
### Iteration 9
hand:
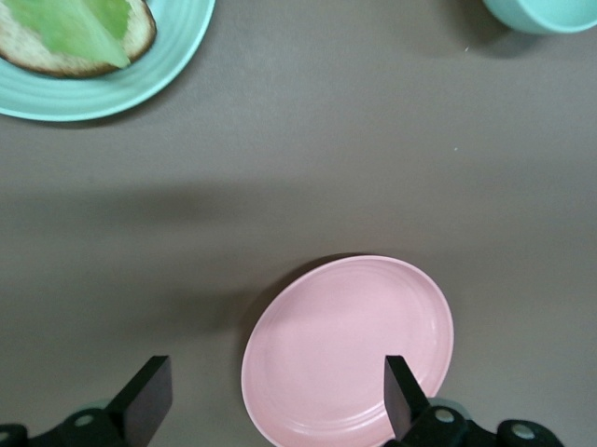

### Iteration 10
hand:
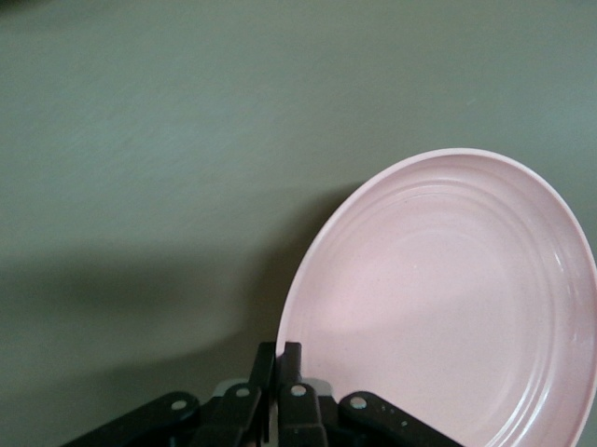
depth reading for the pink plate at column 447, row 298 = 7.8 inches
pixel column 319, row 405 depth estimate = 4.5 inches
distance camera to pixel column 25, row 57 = 6.0 inches
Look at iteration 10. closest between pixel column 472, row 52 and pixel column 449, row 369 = pixel column 449, row 369
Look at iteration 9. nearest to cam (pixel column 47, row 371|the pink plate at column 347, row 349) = pixel column 47, row 371
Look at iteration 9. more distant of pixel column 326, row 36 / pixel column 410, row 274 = pixel column 410, row 274
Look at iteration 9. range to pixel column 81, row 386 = 10.9 inches
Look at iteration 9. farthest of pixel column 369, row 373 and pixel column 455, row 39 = pixel column 369, row 373
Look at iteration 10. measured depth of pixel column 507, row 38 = 10.2 inches
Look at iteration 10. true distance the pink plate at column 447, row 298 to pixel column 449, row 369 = 1.6 inches
